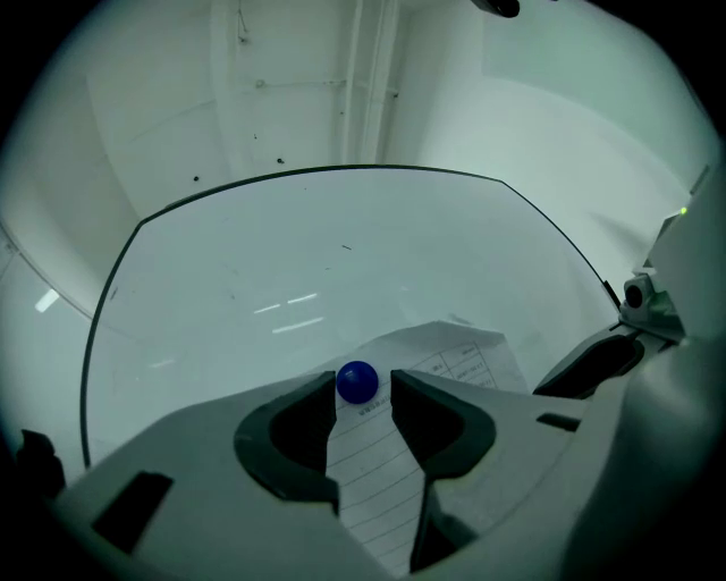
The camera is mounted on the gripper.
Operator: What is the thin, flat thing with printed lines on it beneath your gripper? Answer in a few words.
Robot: A sheet of paper
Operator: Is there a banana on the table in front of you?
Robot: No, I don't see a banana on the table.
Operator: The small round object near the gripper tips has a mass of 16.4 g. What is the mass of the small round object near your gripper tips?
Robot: The small round object has a mass of 16.4 g.
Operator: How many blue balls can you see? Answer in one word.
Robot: One
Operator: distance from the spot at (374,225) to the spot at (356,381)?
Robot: 0.185m
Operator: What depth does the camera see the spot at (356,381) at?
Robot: 0.108m
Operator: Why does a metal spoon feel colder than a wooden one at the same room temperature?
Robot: Metal conducts heat away from your hand faster than wood does.
